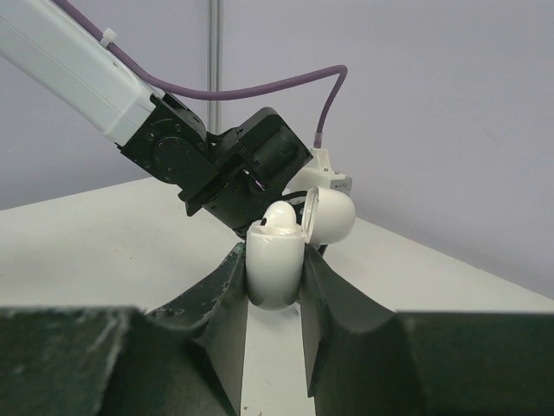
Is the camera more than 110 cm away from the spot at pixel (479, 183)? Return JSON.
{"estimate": false}
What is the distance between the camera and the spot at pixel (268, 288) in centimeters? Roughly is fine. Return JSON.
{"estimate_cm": 11}
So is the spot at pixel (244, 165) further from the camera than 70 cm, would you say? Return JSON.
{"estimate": false}
